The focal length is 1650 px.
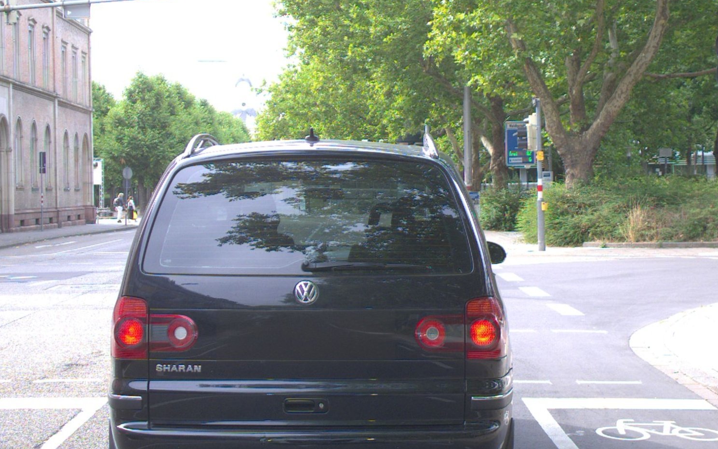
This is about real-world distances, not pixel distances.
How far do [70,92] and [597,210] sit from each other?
39.2 m

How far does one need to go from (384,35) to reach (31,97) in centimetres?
1459

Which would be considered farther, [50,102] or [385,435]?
[50,102]

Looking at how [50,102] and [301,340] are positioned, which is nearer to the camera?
[301,340]

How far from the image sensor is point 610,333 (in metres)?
16.9

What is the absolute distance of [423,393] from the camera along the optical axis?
21.5 feet

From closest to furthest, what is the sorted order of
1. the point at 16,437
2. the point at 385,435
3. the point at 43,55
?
the point at 385,435
the point at 16,437
the point at 43,55

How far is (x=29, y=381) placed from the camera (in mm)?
12914

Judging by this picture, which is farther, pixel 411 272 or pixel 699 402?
pixel 699 402

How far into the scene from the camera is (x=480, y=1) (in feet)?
142

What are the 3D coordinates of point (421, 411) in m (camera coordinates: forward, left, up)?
(6.43, -0.24, -0.72)

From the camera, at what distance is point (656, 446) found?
985 cm

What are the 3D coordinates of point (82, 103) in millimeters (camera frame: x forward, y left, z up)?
(78992, 13277, 5741)

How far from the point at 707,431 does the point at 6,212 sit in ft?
175

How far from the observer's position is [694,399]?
12.0 metres

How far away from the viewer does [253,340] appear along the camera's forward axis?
6453 mm

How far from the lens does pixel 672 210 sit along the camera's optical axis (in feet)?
122

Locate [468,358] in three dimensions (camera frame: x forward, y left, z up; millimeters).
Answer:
(6503, -431, -522)

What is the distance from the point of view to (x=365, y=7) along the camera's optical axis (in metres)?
60.2

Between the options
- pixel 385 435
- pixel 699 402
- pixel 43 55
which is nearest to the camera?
pixel 385 435

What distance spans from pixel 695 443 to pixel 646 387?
8.96ft

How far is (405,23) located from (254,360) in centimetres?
4781

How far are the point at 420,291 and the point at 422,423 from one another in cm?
51
